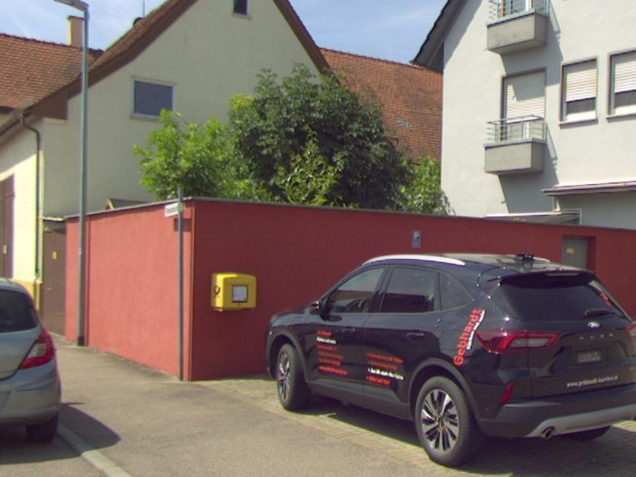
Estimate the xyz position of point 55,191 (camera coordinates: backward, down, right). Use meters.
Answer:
(-20.05, -1.08, -6.34)

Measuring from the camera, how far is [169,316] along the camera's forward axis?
11.5 metres

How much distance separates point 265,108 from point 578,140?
6.91m

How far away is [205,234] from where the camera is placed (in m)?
10.8

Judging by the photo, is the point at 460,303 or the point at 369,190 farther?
the point at 369,190

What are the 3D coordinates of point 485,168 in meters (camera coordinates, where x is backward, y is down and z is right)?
(-18.58, -1.63, 4.05)

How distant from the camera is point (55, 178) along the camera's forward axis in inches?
789

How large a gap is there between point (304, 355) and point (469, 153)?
12245 mm

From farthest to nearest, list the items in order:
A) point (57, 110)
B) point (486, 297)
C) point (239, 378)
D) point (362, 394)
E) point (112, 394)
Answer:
point (57, 110), point (239, 378), point (112, 394), point (362, 394), point (486, 297)

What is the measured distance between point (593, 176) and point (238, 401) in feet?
34.7

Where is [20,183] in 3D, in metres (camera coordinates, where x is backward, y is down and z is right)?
(-22.39, -1.42, -7.96)

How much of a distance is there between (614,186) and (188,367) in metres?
9.48

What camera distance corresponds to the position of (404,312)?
267 inches

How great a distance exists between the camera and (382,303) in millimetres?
7168

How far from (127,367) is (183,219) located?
99.2 inches

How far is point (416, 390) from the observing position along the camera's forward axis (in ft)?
21.4

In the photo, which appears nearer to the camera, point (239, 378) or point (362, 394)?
point (362, 394)

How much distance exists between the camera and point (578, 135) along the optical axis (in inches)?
661

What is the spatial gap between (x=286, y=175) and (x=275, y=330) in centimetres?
610

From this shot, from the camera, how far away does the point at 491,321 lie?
5.77 meters

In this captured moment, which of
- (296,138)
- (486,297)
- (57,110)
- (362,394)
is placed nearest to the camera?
(486,297)

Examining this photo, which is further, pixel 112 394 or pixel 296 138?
pixel 296 138

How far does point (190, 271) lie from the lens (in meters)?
10.8
